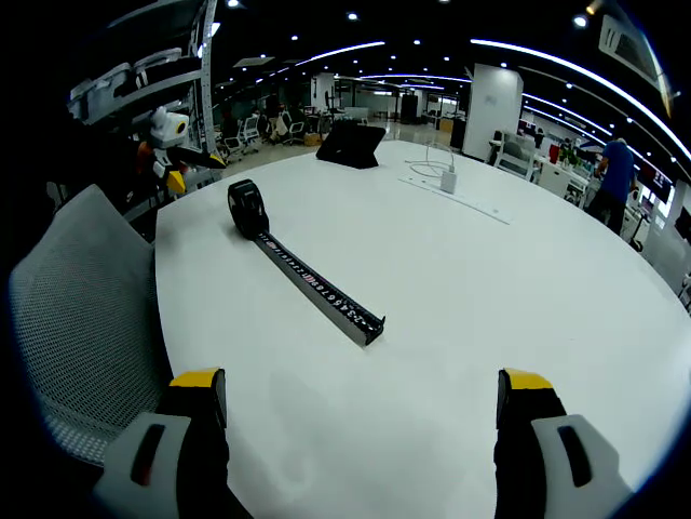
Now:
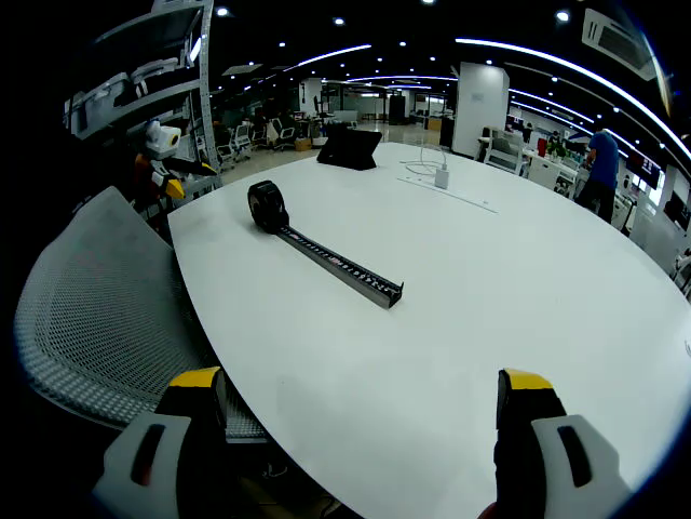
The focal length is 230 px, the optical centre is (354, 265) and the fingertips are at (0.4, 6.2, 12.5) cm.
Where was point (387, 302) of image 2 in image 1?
[364, 339]
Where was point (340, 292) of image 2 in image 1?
[313, 320]
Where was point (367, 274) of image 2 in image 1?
[344, 299]
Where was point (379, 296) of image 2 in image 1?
[355, 331]
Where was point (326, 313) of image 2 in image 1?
[292, 344]
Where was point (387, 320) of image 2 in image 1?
[362, 360]
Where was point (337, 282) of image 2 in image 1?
[310, 307]
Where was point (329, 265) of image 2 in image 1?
[304, 284]
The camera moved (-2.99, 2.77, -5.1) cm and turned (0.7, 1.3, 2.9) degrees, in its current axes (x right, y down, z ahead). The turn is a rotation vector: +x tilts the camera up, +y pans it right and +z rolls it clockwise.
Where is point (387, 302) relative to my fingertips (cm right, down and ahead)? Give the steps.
Same point in image 1: (364, 339)
Lens distortion: small
Without the rotation = (364, 339) rotated by (-0.7, -1.3, -2.9) degrees = (363, 342)
Parallax in y = 342 - 302 = 40 px
Pixels from centre = 342 - 265 = 77 px
Depth = (focal length × move down - pixels from centre × move ahead) / parallax = (230 × 2.77 - 77 × (-5.1)) / 40 = (637.1 - (-392.7)) / 40 = 1029.8 / 40 = 25.7 cm
Right of the camera = (x - centre x) × depth / focal length = (387 - 354) × 25.7 / 230 = 3.7 cm
Down from the camera = (y - centre y) × depth / focal length = (302 - 265) × 25.7 / 230 = 4.1 cm
Offset = (right, down, depth) - fingertips = (3.7, 4.1, 25.7) - (0.4, 6.2, 12.5) = (3.3, -2.1, 13.2) cm
Between the fingers? no
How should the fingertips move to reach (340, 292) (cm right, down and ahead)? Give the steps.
Same point in image 1: (313, 320)
Lens distortion: small
Without the rotation = (313, 320) rotated by (-0.7, -1.3, -2.9) degrees = (310, 325)
Parallax in y = 325 - 292 = 33 px
Pixels from centre = 325 - 265 = 60 px
Depth = (focal length × move down - pixels from centre × move ahead) / parallax = (230 × 2.77 - 60 × (-5.1)) / 33 = (637.1 - (-306)) / 33 = 943.1 / 33 = 28.6 cm
Right of the camera = (x - centre x) × depth / focal length = (340 - 354) × 28.6 / 230 = -1.7 cm
Down from the camera = (y - centre y) × depth / focal length = (292 - 265) × 28.6 / 230 = 3.4 cm
Offset = (right, down, depth) - fingertips = (-1.7, 3.4, 28.6) - (0.4, 6.2, 12.5) = (-2.1, -2.8, 16.1) cm
Between the fingers? no
